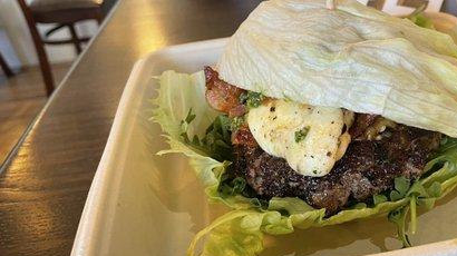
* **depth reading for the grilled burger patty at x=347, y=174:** 383 mm
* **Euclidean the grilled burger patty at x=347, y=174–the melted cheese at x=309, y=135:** 28 mm
